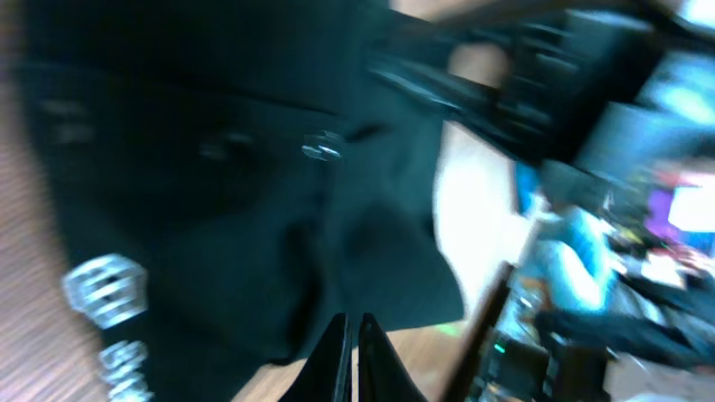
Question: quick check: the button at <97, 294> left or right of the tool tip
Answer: Left

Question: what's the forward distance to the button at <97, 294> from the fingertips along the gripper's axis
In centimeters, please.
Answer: About 3.5 cm

